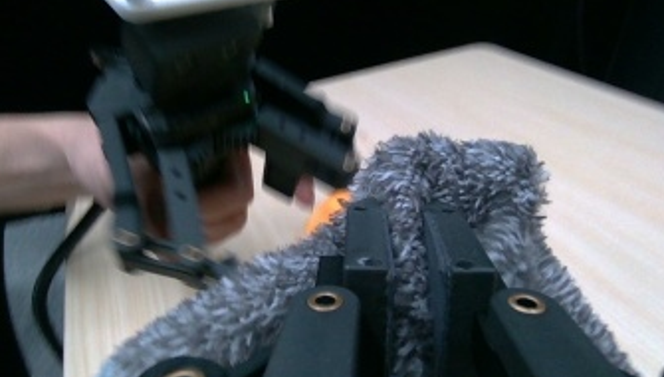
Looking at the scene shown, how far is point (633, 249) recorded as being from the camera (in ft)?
0.959

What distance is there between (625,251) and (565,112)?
0.758 feet

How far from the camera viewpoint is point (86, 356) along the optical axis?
260mm

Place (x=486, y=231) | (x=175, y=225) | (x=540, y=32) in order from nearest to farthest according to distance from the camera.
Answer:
(x=486, y=231), (x=175, y=225), (x=540, y=32)

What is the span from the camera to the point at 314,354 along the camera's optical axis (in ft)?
0.180

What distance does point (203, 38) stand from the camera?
16.0 cm

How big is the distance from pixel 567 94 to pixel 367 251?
53.5 centimetres

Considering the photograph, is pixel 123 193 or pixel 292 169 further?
pixel 292 169

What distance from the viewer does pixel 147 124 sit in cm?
16.9

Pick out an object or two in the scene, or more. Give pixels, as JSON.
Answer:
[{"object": "sock", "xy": [452, 187]}]

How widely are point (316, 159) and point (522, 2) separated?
4.685 ft

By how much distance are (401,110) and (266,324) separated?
0.450 metres

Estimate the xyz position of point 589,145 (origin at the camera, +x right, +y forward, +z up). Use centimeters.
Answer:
(25.5, 41.2, 4.2)

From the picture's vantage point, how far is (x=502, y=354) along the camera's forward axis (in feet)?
0.197

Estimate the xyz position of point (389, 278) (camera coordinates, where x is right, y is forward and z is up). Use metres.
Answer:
(0.010, 0.071, -0.015)

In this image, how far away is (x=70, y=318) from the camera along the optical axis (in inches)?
11.25

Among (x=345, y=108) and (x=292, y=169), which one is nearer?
(x=292, y=169)

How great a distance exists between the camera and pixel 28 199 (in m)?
0.289
